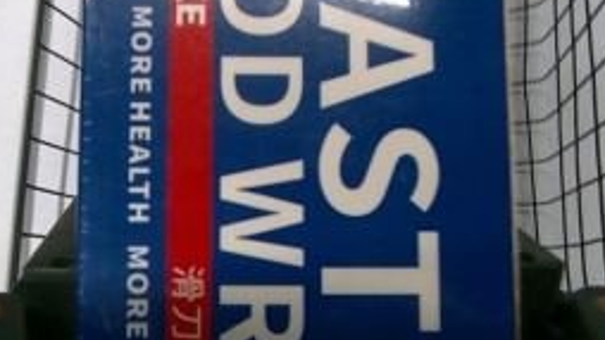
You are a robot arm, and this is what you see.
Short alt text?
Close-up of a printed blue box between wire mesh
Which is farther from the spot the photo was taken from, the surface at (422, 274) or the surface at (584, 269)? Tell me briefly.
It's the surface at (584, 269).
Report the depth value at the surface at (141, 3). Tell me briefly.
Estimated at 5.5 centimeters.
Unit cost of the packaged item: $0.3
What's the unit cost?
$0.3
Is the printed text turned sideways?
Yes, it's sideways.
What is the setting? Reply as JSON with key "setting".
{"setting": "inside a black wire basket"}
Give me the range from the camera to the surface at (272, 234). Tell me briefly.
5.5 centimeters or so.
